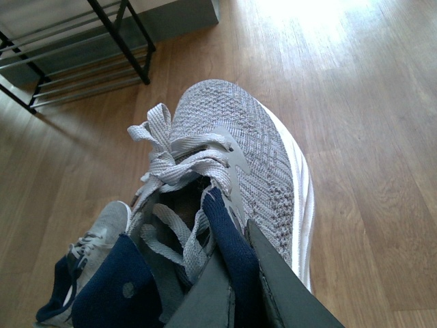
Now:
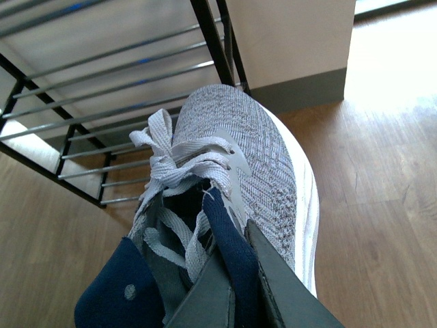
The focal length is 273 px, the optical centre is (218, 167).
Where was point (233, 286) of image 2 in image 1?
on the gripper
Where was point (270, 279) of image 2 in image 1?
on the gripper
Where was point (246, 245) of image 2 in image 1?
on the gripper
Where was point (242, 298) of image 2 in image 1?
on the gripper
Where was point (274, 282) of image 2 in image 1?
on the gripper
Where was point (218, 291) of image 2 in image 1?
on the gripper
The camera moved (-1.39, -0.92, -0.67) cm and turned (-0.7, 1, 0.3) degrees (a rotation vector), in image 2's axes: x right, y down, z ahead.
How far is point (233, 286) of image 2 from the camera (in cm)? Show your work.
Same point in image 1: it moves with the camera, so can't triangulate
Depth by eye ~ 6.5 cm
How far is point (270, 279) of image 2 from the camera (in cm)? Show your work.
Same point in image 1: it moves with the camera, so can't triangulate
Depth by eye ~ 6.8 cm
